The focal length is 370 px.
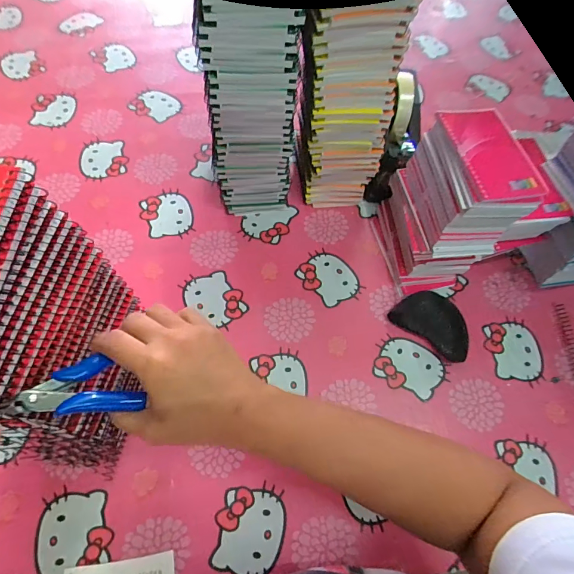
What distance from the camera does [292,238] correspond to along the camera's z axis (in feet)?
1.800

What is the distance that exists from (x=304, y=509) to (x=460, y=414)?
0.720 ft

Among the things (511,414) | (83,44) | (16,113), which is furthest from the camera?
(83,44)

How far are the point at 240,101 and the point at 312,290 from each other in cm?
25.1

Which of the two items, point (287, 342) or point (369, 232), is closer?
point (287, 342)

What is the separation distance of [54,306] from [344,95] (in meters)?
0.358

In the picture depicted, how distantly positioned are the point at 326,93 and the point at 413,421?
0.392 meters

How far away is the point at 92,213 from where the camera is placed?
0.544 meters

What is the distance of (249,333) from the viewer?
0.481 meters

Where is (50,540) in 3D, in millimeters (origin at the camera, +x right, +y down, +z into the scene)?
(-243, 260, 378)

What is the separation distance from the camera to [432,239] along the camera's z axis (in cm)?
44.8

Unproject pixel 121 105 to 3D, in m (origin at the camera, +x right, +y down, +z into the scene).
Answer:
(-0.291, -0.319, 0.647)

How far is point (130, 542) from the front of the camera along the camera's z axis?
1.249 ft

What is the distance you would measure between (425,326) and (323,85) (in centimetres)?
31.7

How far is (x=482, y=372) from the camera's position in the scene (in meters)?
0.480

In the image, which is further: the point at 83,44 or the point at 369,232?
the point at 83,44

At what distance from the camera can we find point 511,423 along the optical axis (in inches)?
17.72

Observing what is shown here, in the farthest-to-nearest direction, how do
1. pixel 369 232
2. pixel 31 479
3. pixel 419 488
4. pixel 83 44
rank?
pixel 83 44 → pixel 369 232 → pixel 31 479 → pixel 419 488

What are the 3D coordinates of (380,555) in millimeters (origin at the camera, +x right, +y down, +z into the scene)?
(98, 282, 388)

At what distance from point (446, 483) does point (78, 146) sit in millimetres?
679

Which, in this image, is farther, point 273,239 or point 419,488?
point 273,239

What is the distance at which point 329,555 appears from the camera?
385 millimetres

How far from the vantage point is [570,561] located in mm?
207
